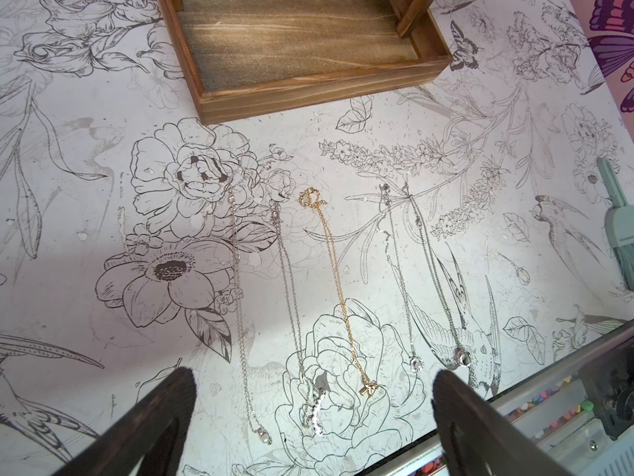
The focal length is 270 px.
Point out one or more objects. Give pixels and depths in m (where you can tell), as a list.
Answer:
- jewelry display stand (317, 95): 0.261 m
- gold necklace (369, 389)

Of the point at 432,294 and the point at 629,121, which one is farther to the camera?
the point at 629,121

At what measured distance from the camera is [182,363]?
0.666ft

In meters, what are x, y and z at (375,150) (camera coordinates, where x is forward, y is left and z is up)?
(0.303, -0.067, 0.094)

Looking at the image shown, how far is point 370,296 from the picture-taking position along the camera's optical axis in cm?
26.3

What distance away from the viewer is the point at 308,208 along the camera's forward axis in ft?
0.858

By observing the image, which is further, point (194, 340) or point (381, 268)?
point (381, 268)

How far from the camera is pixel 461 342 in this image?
0.935 feet

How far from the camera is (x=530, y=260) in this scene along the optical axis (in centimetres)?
34.3

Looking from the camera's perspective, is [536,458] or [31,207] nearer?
[536,458]

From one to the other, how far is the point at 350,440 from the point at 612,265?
45.4 cm

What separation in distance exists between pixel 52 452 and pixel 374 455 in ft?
0.762

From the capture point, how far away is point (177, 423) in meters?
0.085

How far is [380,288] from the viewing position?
0.268m

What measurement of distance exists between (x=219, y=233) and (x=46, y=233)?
0.391 feet

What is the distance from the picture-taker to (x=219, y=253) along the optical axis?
0.747 feet

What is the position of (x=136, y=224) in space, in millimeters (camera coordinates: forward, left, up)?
(212, 145, 10)

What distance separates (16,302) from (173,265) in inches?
3.83
